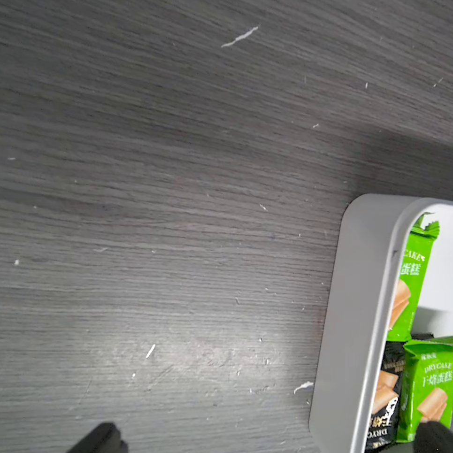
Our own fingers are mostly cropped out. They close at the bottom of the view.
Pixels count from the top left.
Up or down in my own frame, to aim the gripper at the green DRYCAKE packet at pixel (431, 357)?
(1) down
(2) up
(1)

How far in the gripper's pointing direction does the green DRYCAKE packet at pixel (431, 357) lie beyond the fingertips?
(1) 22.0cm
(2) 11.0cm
(2)

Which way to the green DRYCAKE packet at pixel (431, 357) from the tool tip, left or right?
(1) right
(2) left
(1)

